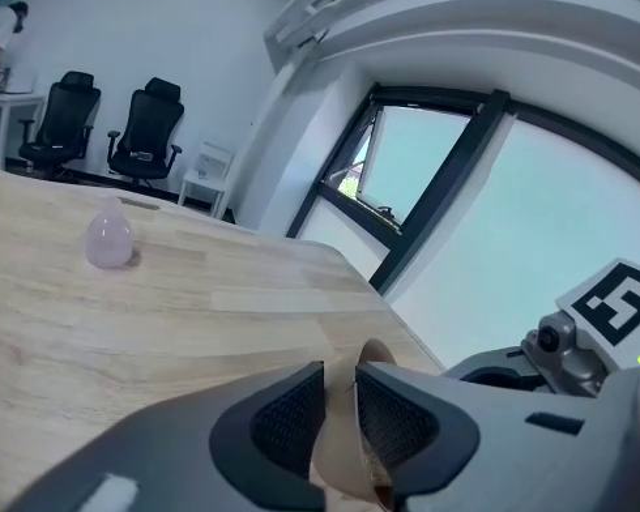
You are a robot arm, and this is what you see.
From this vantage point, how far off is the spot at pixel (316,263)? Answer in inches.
24in

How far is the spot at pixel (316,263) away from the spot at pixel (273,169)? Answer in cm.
121cm

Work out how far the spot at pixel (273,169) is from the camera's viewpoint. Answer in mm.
1511mm

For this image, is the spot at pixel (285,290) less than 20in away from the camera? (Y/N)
Y

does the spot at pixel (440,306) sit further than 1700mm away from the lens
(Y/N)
N

